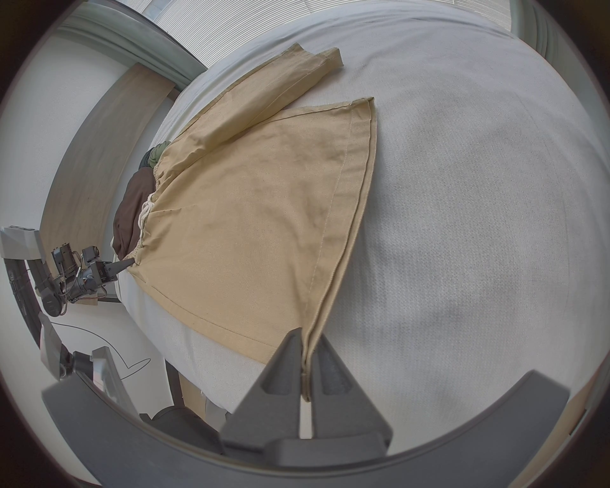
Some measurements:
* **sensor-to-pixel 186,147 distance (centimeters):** 21
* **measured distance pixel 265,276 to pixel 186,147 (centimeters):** 26
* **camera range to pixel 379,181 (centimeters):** 12
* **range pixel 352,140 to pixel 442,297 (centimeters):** 14
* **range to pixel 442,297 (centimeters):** 9
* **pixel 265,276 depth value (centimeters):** 14
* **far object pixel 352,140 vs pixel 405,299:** pixel 352,140
